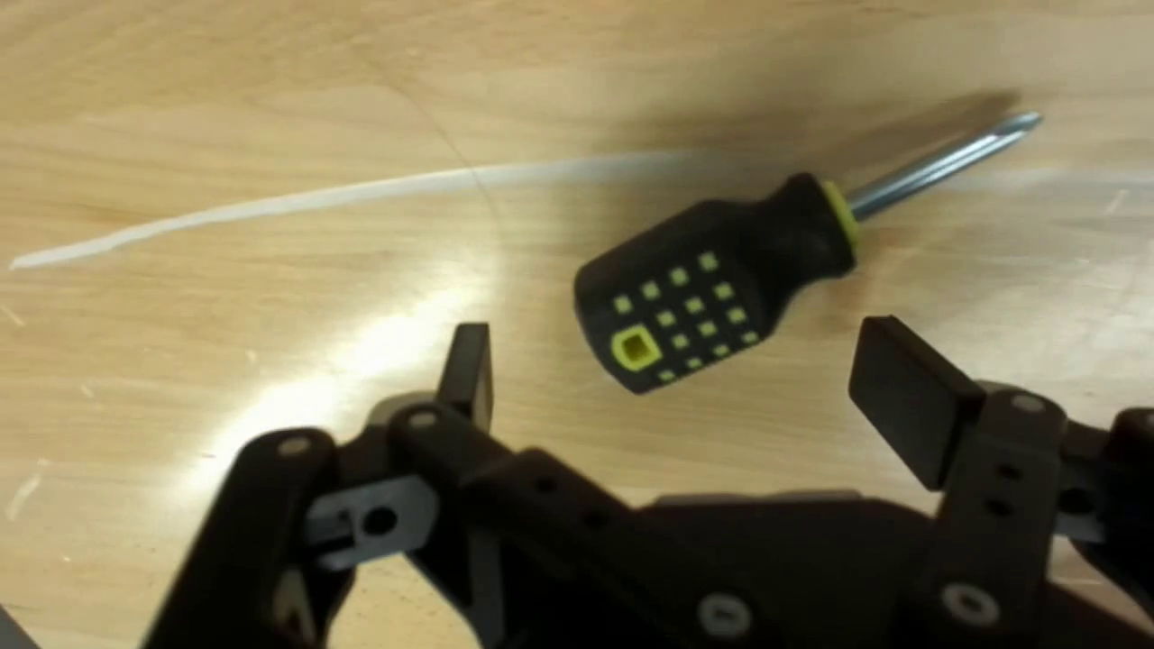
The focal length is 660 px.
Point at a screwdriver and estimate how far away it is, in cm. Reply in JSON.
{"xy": [682, 296], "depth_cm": 15.4}
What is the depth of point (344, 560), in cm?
10.5
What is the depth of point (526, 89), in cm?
16.5
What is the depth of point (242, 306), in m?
0.21
